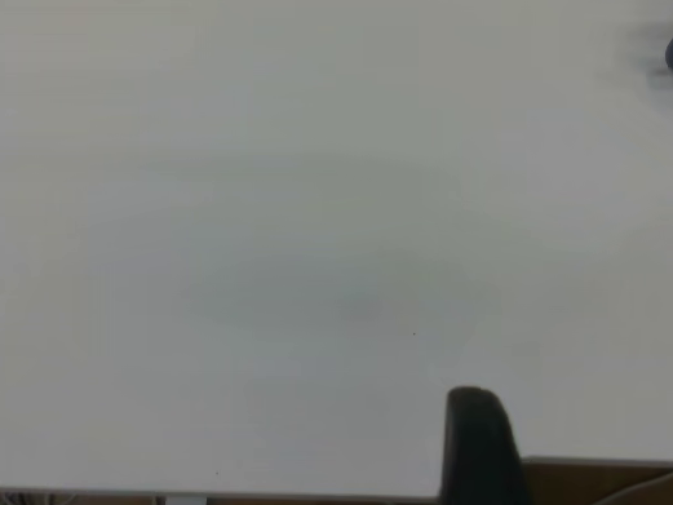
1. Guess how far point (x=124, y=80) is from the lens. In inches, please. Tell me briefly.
Estimated at 22.6 inches.
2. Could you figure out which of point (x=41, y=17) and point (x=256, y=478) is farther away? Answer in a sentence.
Point (x=41, y=17) is the farther one.
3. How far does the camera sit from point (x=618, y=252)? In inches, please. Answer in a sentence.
That's 20.4 inches.
